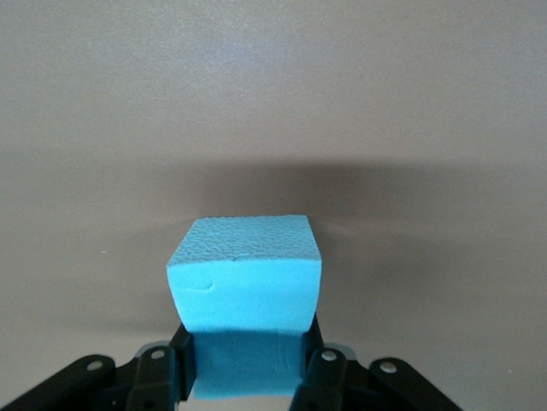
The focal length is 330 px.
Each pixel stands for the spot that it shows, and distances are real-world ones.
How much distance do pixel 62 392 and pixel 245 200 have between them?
11.6cm

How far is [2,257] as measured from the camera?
0.650ft

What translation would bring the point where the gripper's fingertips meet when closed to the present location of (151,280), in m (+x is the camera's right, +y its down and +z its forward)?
(-0.064, -0.015, 0.036)

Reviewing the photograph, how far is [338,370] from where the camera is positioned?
107mm

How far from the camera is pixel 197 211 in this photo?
7.38 inches

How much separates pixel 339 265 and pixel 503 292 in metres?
0.097

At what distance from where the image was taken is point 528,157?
0.559 feet

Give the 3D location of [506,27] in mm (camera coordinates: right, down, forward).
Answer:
(111, -86, 157)

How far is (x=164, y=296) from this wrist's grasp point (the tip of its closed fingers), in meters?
0.069

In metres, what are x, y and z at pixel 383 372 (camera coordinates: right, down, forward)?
(0.034, 0.053, 0.105)

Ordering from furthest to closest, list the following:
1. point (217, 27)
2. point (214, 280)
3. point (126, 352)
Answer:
point (126, 352), point (217, 27), point (214, 280)

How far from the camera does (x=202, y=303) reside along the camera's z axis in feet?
0.418

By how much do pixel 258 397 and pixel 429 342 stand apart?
11.7 centimetres

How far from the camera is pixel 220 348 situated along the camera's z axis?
0.434 ft

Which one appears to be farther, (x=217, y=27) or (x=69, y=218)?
(x=69, y=218)

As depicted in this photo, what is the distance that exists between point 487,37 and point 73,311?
278 millimetres

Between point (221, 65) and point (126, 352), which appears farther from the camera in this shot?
point (126, 352)

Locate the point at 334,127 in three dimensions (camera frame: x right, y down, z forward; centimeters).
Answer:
(3.1, -4.2, 17.3)

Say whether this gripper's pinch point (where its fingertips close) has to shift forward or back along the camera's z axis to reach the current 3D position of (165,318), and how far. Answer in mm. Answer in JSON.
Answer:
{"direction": "forward", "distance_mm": 43}

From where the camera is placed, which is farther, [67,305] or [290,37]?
[67,305]

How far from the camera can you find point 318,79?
16.7 cm

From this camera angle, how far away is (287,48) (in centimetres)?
16.3

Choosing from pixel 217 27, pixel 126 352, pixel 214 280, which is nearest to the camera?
pixel 214 280

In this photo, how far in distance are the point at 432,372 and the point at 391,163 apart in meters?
0.138

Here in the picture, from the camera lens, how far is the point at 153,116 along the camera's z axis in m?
0.174

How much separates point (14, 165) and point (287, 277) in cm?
16.9

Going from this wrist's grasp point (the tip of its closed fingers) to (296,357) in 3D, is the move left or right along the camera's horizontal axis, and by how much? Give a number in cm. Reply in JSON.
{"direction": "right", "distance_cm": 1.9}
